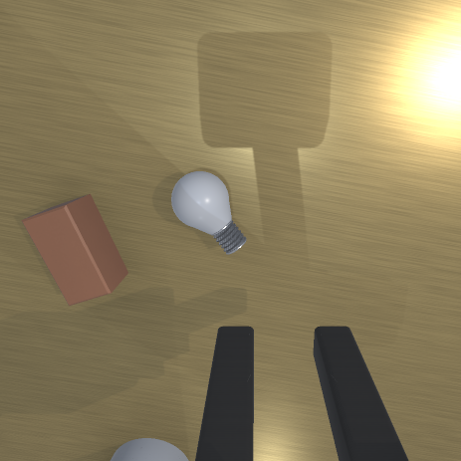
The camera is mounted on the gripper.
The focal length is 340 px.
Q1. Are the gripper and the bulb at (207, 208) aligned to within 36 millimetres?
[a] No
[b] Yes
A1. a

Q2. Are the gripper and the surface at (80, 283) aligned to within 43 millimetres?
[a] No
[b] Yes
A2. a

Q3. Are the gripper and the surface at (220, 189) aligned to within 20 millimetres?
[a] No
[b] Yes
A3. a

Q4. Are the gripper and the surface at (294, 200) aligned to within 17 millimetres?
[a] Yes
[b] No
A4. b

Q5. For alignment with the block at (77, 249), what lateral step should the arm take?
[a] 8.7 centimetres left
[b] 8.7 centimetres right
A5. a

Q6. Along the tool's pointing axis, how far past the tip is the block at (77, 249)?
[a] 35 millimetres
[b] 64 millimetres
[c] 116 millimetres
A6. a

